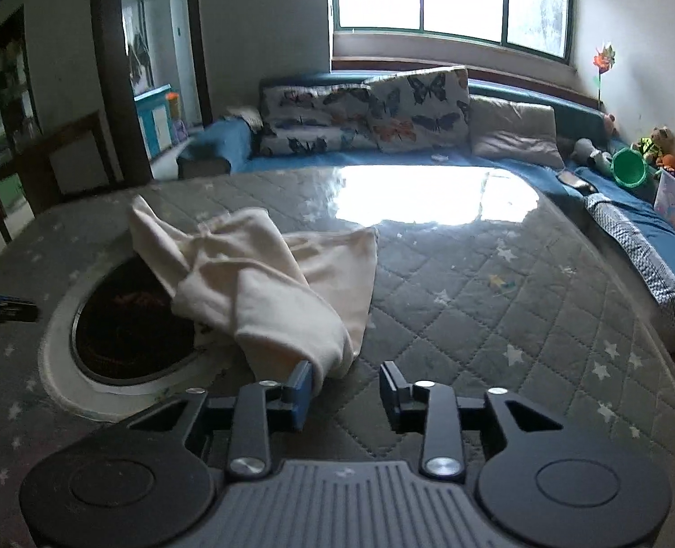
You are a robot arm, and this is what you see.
Operator: please estimate depth for the spot at pixel column 544, row 112
Tell me briefly.
Robot: 1.53 m from the camera.
Operator: Please verify whether the lens is less than 0.6 m from the spot at pixel column 234, row 26.
Robot: No
Operator: What's the camera's distance to the spot at pixel column 460, row 301? Tell me briefly.
Robot: Estimated at 0.32 m.
Operator: Please tell me whether the spot at pixel column 335, row 89 or the spot at pixel column 404, row 188 is farther from the camera. Answer in a sentence.
Robot: I think the spot at pixel column 335, row 89.
